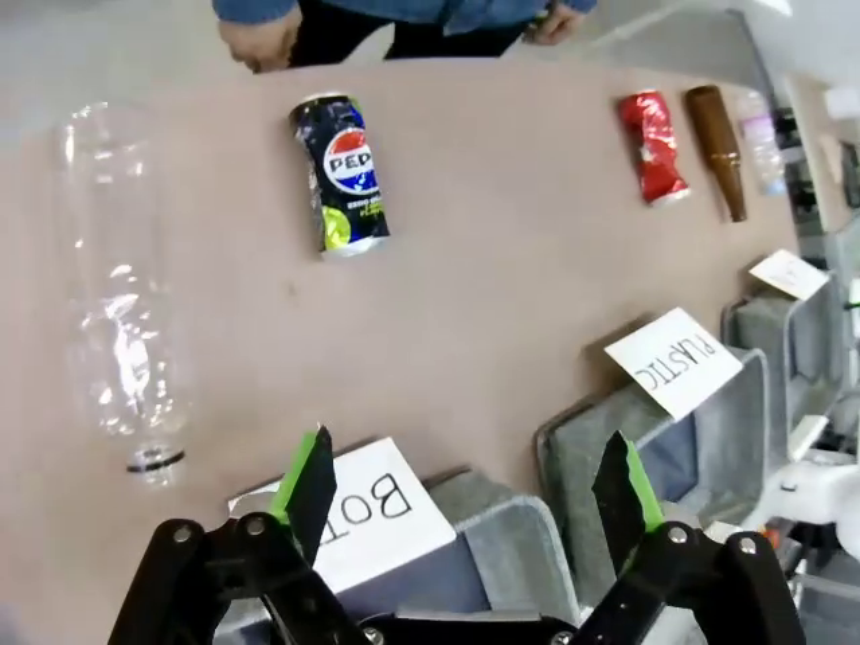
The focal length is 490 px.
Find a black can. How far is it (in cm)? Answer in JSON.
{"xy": [339, 171], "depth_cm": 31.1}
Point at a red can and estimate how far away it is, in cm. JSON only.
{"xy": [652, 147], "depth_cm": 47.1}
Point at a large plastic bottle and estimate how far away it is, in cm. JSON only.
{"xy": [116, 269], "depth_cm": 28.7}
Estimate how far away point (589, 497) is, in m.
0.37
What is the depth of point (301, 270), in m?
0.35
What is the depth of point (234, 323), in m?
0.33
